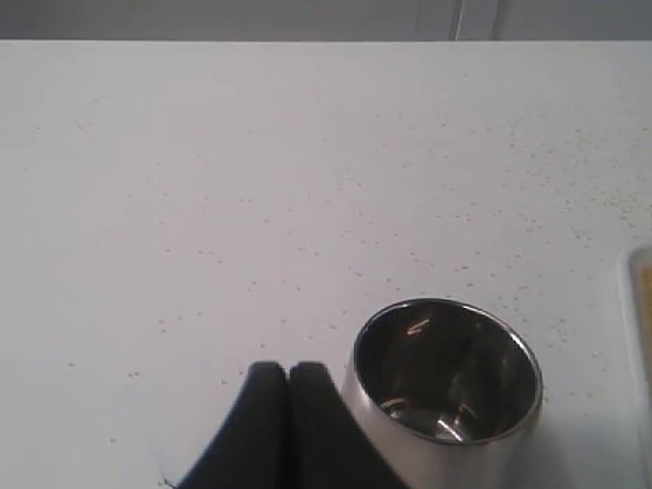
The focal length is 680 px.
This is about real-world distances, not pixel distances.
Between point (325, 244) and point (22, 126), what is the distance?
0.261 metres

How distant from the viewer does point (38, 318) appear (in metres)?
0.349

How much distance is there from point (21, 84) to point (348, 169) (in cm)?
29.1

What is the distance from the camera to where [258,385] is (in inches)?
4.16

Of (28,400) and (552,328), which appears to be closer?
(28,400)

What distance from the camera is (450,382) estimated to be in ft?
0.960

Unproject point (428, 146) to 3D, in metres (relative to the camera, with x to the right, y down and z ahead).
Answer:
(0.075, -0.072, 0.510)

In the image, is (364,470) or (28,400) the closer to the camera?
(364,470)

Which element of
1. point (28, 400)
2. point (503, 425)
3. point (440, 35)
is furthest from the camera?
point (440, 35)

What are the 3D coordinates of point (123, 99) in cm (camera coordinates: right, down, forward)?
(-16.4, -11.7, 54.4)

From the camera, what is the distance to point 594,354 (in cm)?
35.7

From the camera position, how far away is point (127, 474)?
0.284 meters

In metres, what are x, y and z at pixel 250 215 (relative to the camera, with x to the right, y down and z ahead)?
(-0.048, -0.019, 0.431)

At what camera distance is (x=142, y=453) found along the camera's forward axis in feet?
0.959

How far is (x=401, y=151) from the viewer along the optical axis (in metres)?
0.502

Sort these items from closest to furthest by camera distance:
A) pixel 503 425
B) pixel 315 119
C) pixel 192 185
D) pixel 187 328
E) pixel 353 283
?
pixel 503 425 < pixel 187 328 < pixel 353 283 < pixel 192 185 < pixel 315 119

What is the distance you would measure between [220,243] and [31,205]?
0.128 m

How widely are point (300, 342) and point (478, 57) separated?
0.398m

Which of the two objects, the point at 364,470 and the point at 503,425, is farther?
the point at 503,425

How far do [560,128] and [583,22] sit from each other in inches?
22.74

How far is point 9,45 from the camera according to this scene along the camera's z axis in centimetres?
61.3

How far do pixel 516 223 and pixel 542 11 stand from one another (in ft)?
2.265

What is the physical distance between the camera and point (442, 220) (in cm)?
43.8
